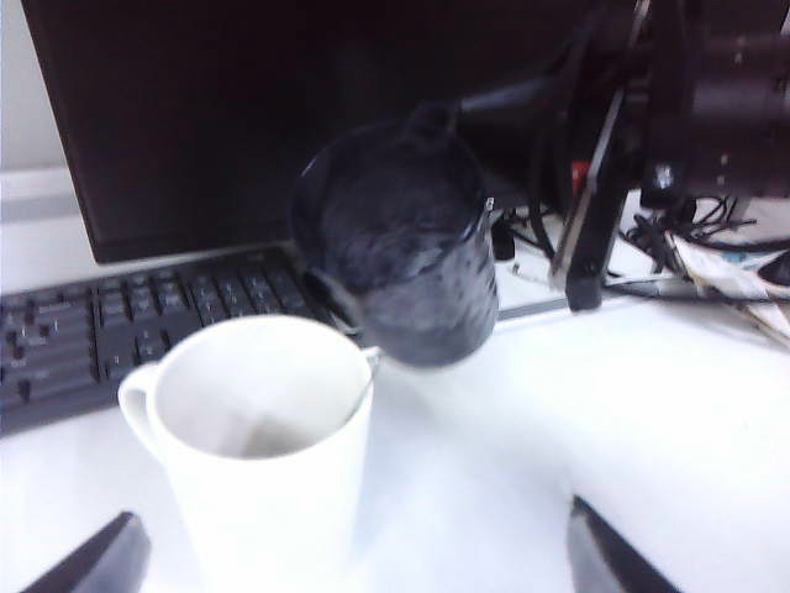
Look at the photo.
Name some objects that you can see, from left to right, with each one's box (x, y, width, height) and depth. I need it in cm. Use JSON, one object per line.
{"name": "black keyboard", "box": [0, 248, 332, 187], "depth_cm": 36.6}
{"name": "black monitor", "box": [23, 0, 561, 262], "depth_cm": 32.1}
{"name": "white mug", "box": [118, 316, 255, 277], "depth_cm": 27.3}

